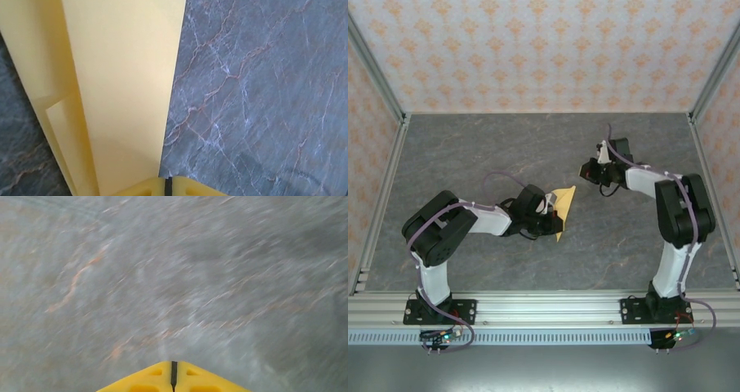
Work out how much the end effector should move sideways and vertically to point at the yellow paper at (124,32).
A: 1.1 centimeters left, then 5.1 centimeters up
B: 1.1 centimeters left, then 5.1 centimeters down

A: 1.1 centimeters left, then 5.1 centimeters up

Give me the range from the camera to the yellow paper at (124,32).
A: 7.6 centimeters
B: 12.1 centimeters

A: 7.6 centimeters

